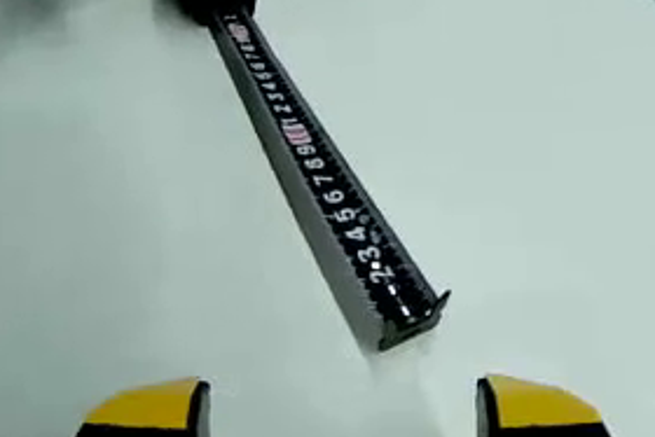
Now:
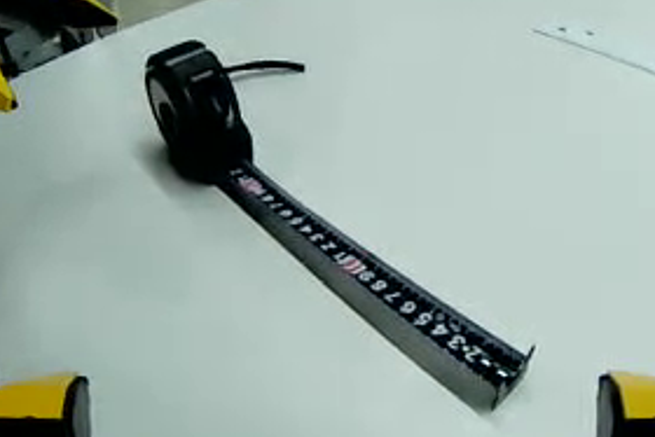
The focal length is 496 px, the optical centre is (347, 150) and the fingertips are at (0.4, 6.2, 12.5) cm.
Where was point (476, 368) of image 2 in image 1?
[375, 293]
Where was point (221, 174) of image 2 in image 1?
[213, 14]
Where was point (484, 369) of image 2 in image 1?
[385, 298]
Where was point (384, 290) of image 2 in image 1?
[317, 171]
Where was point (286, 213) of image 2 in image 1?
[258, 66]
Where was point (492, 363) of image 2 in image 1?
[398, 294]
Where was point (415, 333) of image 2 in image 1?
[325, 227]
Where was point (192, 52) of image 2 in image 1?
out of view
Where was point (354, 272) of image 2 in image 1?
[294, 142]
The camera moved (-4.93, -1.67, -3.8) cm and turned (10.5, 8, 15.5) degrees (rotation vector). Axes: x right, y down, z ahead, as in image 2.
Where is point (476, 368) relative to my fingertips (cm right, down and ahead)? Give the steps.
Match in image 1: (375, 293)
Lens distortion: too large to triangulate
Depth ≈ 18.5 cm
Right of the camera ≈ 5.3 cm
Down from the camera ≈ 9.0 cm
Offset = (right, down, depth) - fingertips = (5.3, 9.0, 18.5) - (0.4, 6.2, 12.5) = (4.9, 2.8, 6.0) cm
Would closing now pinch that exact spot? no
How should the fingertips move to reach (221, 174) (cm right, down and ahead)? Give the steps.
Match in image 1: (213, 14)
Lens distortion: small
With the camera's turn undone = (213, 14) rotated by (-10.5, -8, -15.5) degrees = (120, 153)
Disparity in x = 120 - 221 = -101 px
Pixels from centre = 120 - 347 = -227 px
Depth = (focal length * move right - pixels from centre * move ahead) / disparity = (496 * (-4.93) - (-227) * (-3.8)) / (-101) = (-2445.28 - 862.6) / (-101) = -3307.88 / (-101) = 32.8 cm
Right of the camera ≈ -8.6 cm
Down from the camera ≈ 1.6 cm
Offset = (right, down, depth) - fingertips = (-8.6, 1.6, 32.8) - (0.4, 6.2, 12.5) = (-9.0, -4.6, 20.3) cm
Would closing now pinch that exact spot? no
